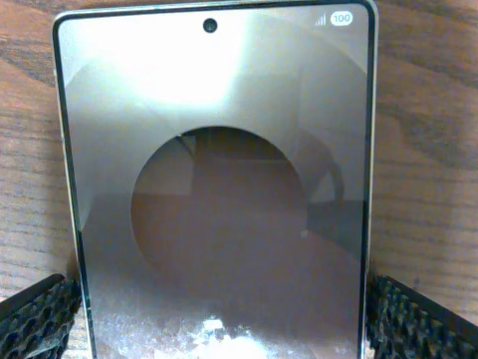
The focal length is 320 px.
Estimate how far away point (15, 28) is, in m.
0.083
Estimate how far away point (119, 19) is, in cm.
7.7
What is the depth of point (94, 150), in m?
0.084
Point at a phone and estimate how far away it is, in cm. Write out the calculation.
Location: (216, 91)
Edges: (68, 181), (371, 178)
Size in pixels = √((371 − 68)² + (181 − 178)²) = 303 px
Real size ≈ 8.1 cm
Distance from the camera = focal length × real size / size in pixels = 320 × 8.1 / 303 = 8.6 cm
